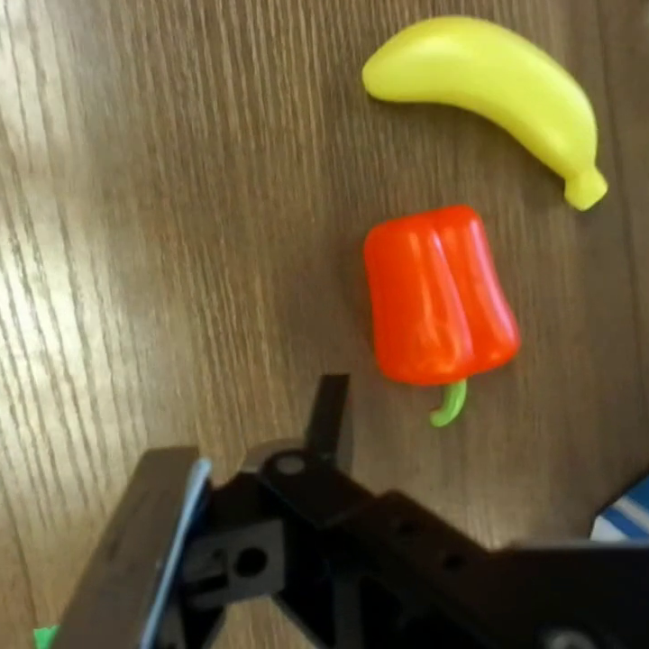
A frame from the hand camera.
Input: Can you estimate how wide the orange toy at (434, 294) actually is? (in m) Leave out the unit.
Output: 0.047
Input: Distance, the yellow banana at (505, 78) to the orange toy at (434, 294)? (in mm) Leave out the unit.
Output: 74
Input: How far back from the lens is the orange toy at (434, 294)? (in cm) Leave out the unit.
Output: 22.0
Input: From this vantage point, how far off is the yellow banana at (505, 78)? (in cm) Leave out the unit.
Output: 21.7
